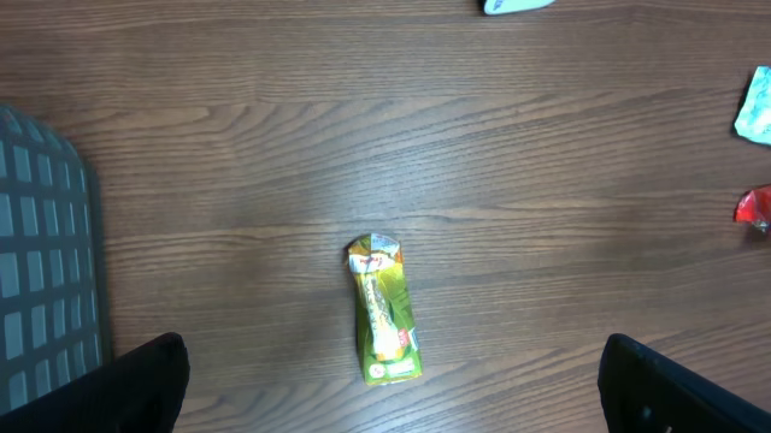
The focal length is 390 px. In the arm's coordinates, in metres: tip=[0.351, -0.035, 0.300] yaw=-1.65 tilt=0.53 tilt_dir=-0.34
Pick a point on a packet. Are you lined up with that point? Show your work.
Packet: pixel (387, 342)
Where the gripper would land: (341, 267)
Gap right in the picture ~ 0.041 m
Gap up in the picture ~ -0.065 m
Picture right, in the arm's axes = (cos(yaw), sin(yaw)) = (cos(-1.65), sin(-1.65)) = (-0.079, -0.997)
Picture up, in the arm's axes = (-sin(yaw), cos(yaw)) = (0.997, -0.079)
Move = gap right * picture right + gap up * picture up = 0.041 * (-0.079, -0.997) + (-0.065) * (0.997, -0.079) = (-0.068, -0.036) m
New position = tip + move = (0.351, -0.035) + (-0.068, -0.036) = (0.283, -0.071) m
Length of the move = sqrt((-0.068)**2 + (-0.036)**2) = 0.077 m
Lined up (within 0.02 m)? 0.077 >= 0.02, so no
